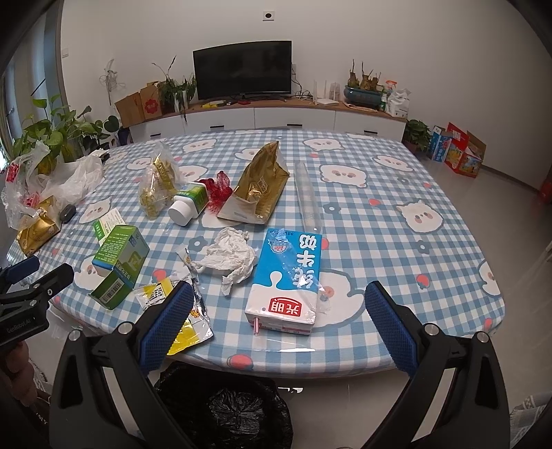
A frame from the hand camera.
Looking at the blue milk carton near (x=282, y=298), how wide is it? 6 centimetres
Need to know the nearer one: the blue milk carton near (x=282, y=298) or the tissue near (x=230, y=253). the blue milk carton
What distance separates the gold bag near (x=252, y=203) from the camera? 27 centimetres
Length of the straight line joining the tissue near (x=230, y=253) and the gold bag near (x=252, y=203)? 7 centimetres
